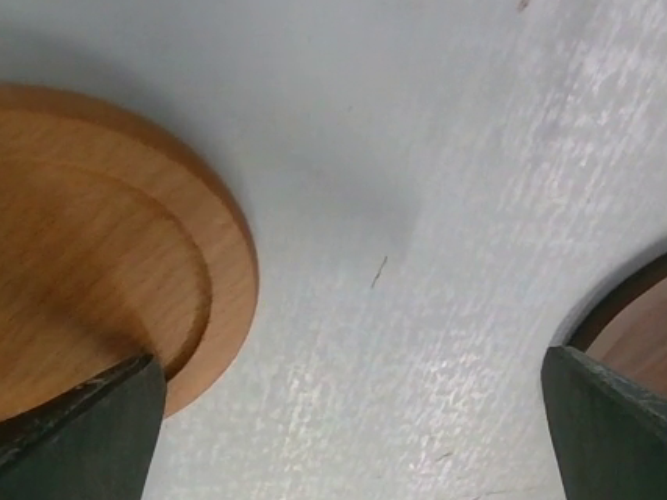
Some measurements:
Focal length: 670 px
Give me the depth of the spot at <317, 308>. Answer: ~0.164 meters.
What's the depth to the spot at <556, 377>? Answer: ~0.132 meters.
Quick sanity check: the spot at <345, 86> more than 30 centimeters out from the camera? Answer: No.
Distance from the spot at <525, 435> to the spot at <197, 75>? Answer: ~0.168 meters.
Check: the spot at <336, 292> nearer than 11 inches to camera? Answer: Yes.
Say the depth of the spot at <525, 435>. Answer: ~0.227 meters.
